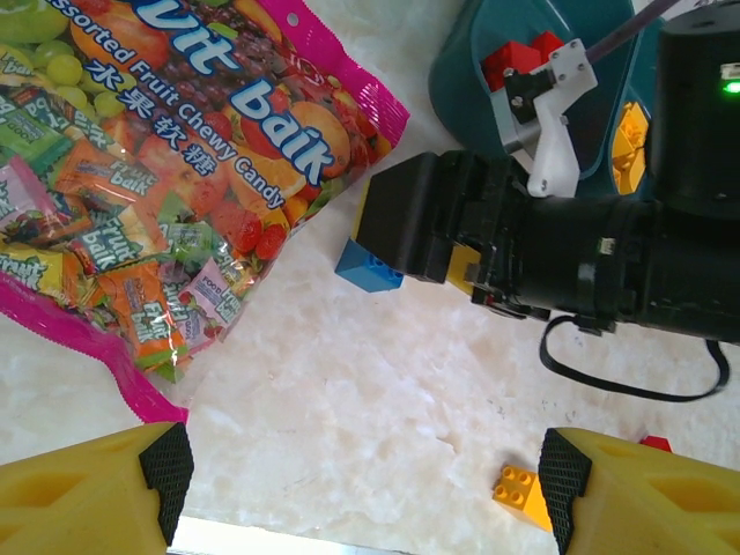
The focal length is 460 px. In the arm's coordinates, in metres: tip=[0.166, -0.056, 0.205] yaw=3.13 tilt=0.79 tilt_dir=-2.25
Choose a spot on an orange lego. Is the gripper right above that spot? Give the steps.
Orange lego: pixel (516, 490)
Where the gripper would land: (183, 379)
Error right in the picture ≈ 0.252 m
Error up in the picture ≈ -0.094 m
Picture right, in the arm's axes = (cos(yaw), sin(yaw)) = (cos(3.13), sin(3.13)) = (-1.000, 0.012)
Picture up, in the arm's axes = (-sin(yaw), cos(yaw)) = (-0.012, -1.000)
Move = error right × picture right + error up × picture up = 0.252 × (-1.000, 0.012) + (-0.094) × (-0.012, -1.000) = (-0.251, 0.097) m
New position = tip + move = (0.166, -0.056) + (-0.251, 0.097) = (-0.085, 0.041) m
Distance to move = √((-0.251)² + 0.097²) = 0.269 m
Lined up (within 0.02 m)? 0.269 ≥ 0.02, so no
